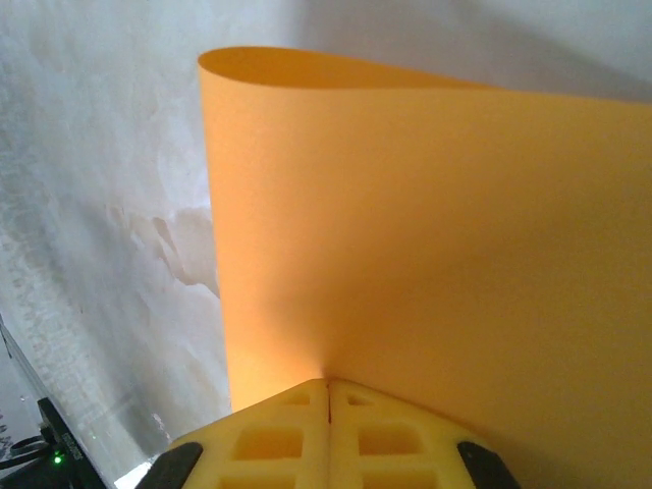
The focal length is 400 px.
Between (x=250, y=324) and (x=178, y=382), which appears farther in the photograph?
(x=178, y=382)

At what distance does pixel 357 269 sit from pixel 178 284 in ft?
0.279

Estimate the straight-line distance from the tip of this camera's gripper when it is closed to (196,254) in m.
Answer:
0.058

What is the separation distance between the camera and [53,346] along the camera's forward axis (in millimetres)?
339

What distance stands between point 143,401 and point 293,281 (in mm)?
166

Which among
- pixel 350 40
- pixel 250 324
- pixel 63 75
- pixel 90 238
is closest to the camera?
pixel 350 40

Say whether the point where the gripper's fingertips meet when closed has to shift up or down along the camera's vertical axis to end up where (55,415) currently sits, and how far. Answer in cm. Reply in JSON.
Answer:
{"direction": "down", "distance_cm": 14.5}

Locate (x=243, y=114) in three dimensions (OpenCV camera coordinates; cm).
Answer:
(-1.5, -2.4, 7.2)

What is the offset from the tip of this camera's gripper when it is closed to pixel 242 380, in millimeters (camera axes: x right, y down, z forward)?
(-24, 1, 17)

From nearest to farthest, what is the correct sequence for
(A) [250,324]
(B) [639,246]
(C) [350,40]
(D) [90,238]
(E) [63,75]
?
(B) [639,246] < (C) [350,40] < (A) [250,324] < (E) [63,75] < (D) [90,238]

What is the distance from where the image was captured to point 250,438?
0.068m

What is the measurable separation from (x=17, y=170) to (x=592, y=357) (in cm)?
30.2

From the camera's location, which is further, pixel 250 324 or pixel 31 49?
pixel 31 49

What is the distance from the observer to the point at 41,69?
6.50 inches

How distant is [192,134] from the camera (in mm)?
103

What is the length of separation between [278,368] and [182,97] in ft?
0.236

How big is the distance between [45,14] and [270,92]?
13.7 centimetres

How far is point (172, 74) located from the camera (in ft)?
0.333

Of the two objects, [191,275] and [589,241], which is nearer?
[589,241]

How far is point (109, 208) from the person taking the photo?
15.7cm

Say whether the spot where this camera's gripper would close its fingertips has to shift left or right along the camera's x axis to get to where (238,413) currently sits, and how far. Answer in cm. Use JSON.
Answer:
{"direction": "left", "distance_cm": 1.7}

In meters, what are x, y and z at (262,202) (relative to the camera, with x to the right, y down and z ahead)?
(-0.012, -0.009, 0.078)

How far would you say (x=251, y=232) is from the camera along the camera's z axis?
3.30 inches

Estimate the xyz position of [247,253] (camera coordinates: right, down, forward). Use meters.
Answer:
(-0.017, 0.001, 0.088)

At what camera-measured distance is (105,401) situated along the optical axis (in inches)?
10.38

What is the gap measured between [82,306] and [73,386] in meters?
0.141

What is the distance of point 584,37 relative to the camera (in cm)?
4.5
